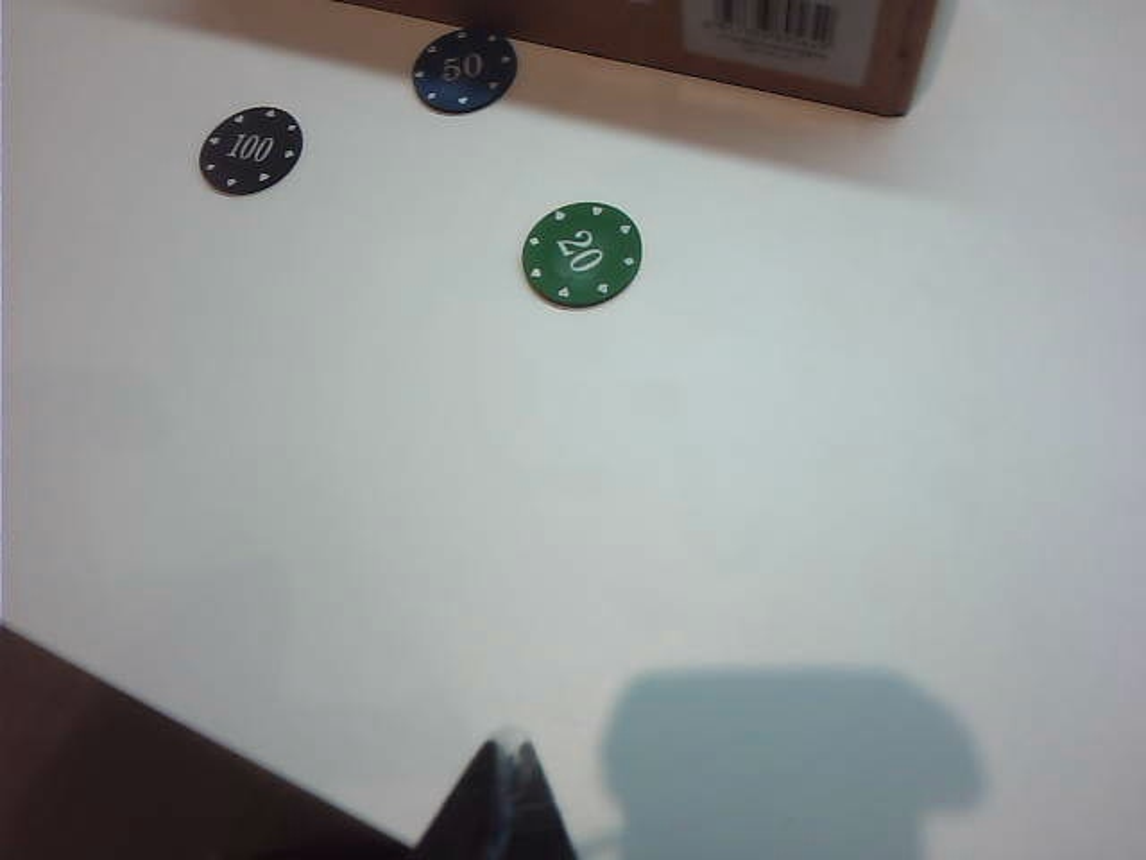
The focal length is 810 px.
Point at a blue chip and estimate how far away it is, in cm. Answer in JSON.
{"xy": [468, 70], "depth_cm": 30.0}
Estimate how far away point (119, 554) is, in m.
0.245
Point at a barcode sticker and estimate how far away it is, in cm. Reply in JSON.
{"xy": [821, 40], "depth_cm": 25.1}
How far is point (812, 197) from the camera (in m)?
0.259
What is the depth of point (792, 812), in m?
0.193
